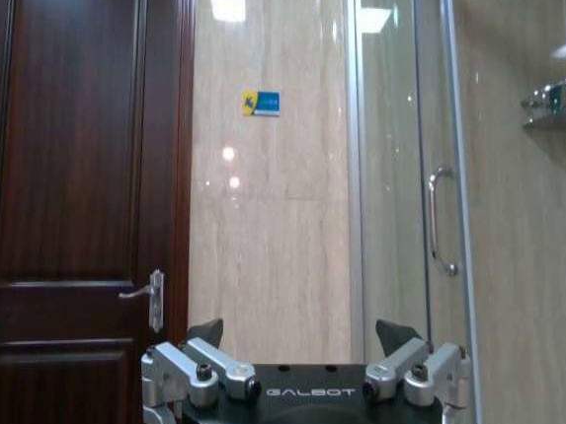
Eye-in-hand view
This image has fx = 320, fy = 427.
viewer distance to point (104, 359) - 985 mm.
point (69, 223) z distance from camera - 1026 mm.
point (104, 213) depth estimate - 1040 mm.
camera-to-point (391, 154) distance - 1026 mm.
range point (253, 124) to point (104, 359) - 713 mm.
